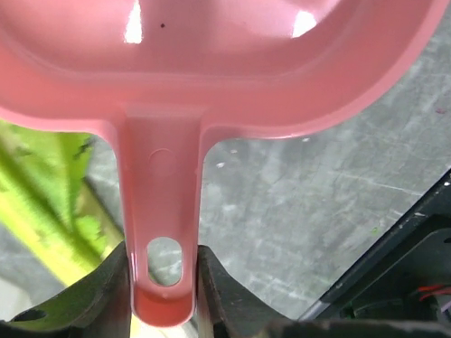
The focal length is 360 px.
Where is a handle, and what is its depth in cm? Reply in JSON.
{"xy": [157, 147], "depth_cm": 10.5}
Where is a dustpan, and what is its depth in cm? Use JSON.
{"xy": [167, 73], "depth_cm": 11.8}
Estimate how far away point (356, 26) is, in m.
0.10
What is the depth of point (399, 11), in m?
0.09
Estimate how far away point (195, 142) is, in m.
0.10
